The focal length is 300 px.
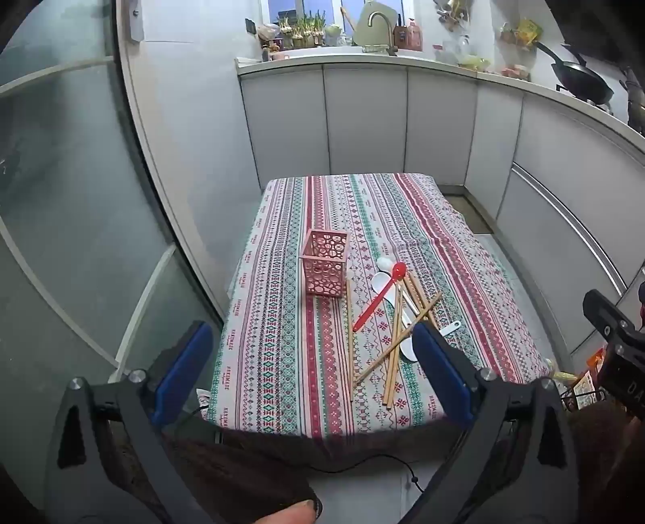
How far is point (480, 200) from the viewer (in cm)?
109.5

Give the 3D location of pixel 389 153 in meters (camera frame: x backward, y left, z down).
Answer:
(-1.166, -0.399, -0.514)

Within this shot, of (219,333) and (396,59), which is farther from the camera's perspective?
(396,59)

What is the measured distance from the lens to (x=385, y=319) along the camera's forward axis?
41.6 centimetres

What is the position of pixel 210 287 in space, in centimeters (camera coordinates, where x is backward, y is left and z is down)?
(-54.1, 23.0, 7.7)

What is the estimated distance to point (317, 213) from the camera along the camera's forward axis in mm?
689

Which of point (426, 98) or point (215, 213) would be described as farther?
point (426, 98)

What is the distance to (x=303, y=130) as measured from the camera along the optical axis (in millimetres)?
1111

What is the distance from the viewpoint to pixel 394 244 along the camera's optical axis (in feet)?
1.829

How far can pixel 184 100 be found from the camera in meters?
0.566

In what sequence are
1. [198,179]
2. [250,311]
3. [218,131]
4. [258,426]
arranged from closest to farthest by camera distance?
[258,426] → [250,311] → [198,179] → [218,131]

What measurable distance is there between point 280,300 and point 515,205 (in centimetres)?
103.0

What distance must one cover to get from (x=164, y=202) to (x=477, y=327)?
0.607m

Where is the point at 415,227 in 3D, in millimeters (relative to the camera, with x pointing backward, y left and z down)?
(-607, -270, -71)

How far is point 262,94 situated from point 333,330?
1.086m

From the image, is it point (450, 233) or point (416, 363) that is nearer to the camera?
point (416, 363)

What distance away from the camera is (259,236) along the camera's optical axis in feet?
2.050

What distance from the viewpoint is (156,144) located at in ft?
1.131

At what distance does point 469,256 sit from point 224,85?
1036 mm

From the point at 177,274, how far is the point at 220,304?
0.169m

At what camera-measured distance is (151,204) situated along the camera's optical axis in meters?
0.363

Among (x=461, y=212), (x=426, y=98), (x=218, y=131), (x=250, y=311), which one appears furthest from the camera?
(x=461, y=212)

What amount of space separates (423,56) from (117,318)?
1939mm
